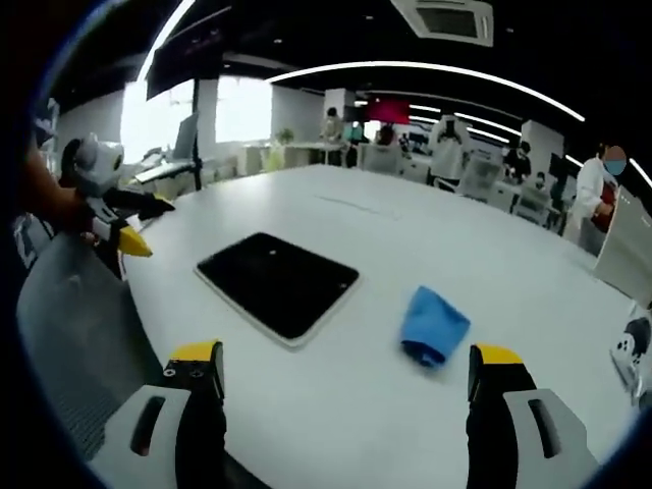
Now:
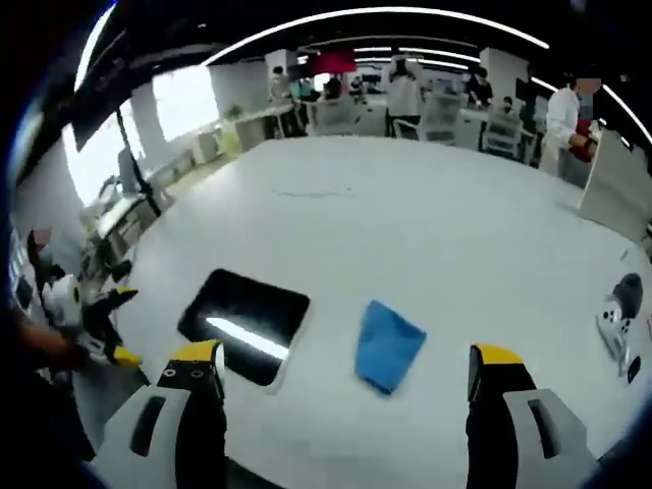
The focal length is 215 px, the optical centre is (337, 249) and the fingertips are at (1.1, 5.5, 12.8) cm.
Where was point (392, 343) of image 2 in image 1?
[440, 322]
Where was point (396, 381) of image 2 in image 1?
[445, 355]
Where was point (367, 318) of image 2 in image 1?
[416, 297]
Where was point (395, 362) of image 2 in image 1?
[442, 340]
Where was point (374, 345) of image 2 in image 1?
[424, 320]
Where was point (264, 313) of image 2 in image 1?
[305, 275]
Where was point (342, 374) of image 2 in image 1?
[383, 343]
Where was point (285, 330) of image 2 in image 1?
[327, 294]
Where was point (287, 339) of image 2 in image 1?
[329, 301]
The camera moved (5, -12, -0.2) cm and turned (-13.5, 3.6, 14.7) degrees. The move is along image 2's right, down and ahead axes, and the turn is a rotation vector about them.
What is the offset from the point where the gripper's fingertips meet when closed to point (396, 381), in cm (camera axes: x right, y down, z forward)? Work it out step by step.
Match in image 1: (445, 355)
Lens distortion: too large to triangulate
Depth ≈ 20.0 cm
Right of the camera ≈ 6.5 cm
Down from the camera ≈ 14.7 cm
From the fingertips = (right, down, depth) - fingertips = (6.5, 14.7, 20.0) - (1.1, 5.5, 12.8) = (5.4, 9.2, 7.2) cm
Between the fingers? no
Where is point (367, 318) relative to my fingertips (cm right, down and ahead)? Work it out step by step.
Match in image 1: (416, 297)
Lens distortion: small
Without the rotation = (416, 297) rotated by (13.5, -3.6, -14.7) degrees = (403, 227)
Parallax in y = 227 - 318 = -91 px
Pixels from centre = 227 - 249 = -22 px
Depth = (focal length · move down - pixels from centre · move ahead) / parallax = (215 · (-12) - (-22) · (-0.2)) / (-91) = (-2580 - 4.4) / (-91) = -2584.4 / (-91) = 28.4 cm
Right of the camera ≈ 4.0 cm
Down from the camera ≈ 9.5 cm
From the fingertips = (right, down, depth) - fingertips = (4.0, 9.5, 28.4) - (1.1, 5.5, 12.8) = (2.9, 4.0, 15.6) cm
Between the fingers? no
